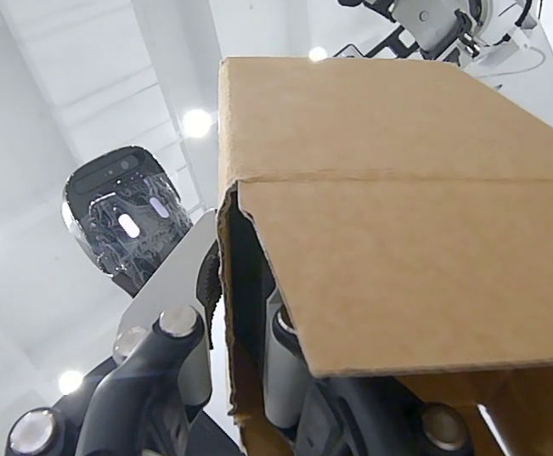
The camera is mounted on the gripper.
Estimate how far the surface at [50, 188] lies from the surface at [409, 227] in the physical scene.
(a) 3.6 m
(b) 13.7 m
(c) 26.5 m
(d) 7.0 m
(a) 3.6 m
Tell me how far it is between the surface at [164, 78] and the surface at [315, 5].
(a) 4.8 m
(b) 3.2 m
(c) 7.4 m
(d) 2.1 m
(d) 2.1 m
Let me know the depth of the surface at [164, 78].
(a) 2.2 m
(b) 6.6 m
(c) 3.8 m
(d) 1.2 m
(c) 3.8 m
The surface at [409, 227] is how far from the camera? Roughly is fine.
0.1 m
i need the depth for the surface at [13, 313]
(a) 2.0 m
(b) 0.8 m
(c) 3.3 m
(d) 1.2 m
(c) 3.3 m
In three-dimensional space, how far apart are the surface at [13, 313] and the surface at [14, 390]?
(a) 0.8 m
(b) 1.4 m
(a) 0.8 m
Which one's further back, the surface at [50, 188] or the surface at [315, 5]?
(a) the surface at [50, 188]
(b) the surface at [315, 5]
(b) the surface at [315, 5]
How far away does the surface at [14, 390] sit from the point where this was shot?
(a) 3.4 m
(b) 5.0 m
(a) 3.4 m
